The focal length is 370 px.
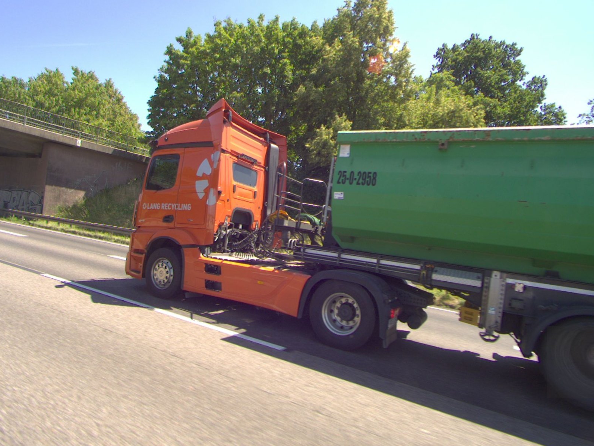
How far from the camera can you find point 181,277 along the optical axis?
6784 millimetres

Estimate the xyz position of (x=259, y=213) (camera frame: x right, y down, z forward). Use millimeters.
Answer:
(-708, -162, 6850)

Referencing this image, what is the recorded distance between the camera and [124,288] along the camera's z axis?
7.58 m

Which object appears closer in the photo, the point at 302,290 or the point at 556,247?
the point at 556,247

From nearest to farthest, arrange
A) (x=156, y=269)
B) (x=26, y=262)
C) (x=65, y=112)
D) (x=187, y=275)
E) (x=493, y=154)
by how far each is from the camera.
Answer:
(x=493, y=154), (x=187, y=275), (x=156, y=269), (x=26, y=262), (x=65, y=112)

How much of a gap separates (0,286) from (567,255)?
8649mm

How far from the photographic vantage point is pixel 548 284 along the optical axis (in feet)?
15.3

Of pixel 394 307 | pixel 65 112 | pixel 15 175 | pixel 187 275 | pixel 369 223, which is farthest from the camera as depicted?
pixel 65 112

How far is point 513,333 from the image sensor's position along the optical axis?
4.85m

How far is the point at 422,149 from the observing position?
5184 millimetres

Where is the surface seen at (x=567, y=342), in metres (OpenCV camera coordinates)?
(3.55, 1.51, 4.97)

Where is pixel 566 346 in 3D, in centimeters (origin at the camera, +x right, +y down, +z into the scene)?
(355, 157, 498)

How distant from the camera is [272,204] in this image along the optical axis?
732cm

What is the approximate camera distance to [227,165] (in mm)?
6713

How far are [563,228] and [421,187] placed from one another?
5.45 feet

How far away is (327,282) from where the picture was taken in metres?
5.47

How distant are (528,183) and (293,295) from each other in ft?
11.2

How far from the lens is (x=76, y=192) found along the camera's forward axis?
2802 cm

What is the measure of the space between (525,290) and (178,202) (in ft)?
19.2

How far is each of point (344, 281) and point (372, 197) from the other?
1308 mm

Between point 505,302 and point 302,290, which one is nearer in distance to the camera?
point 505,302

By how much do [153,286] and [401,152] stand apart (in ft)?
20.1

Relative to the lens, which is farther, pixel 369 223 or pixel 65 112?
pixel 65 112
